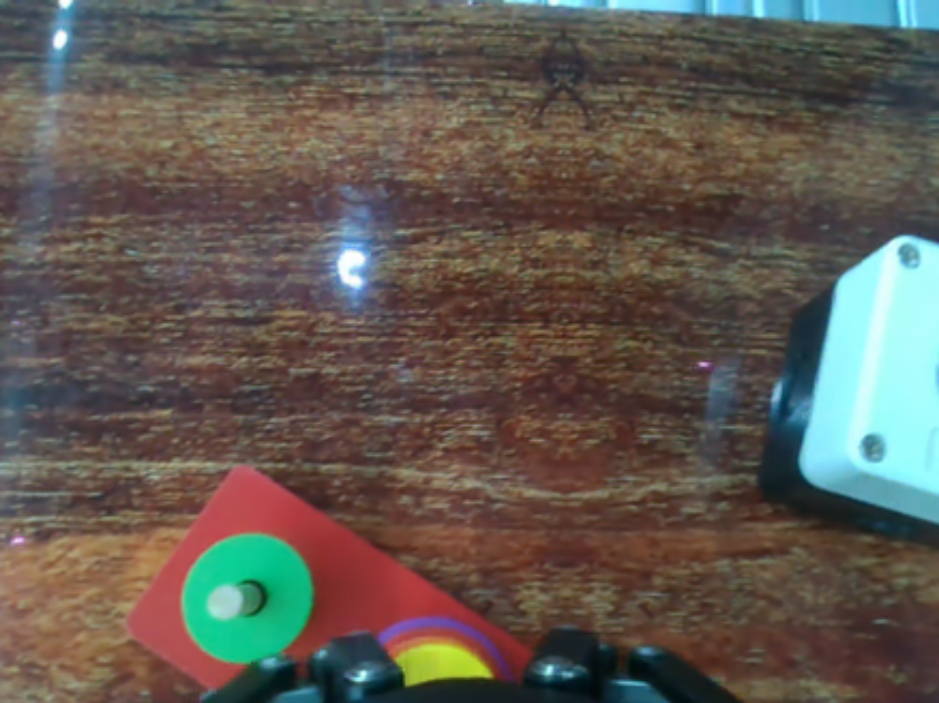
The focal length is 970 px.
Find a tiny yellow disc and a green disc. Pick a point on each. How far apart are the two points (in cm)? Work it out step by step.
Tiny yellow disc: at (434, 661), depth ≈ 25.6 cm
Green disc: at (247, 558), depth ≈ 25.8 cm
Offset in the image plane ≈ 5.7 cm
Depth offset = 25.8 − 25.6 = 0.2 cm
Total distance = √(offset in the image plane² + depth offset²) = √(5.7² + 0.2²) = 5.7 cm
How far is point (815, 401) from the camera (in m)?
0.288
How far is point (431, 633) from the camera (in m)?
0.272
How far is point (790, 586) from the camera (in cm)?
31.4
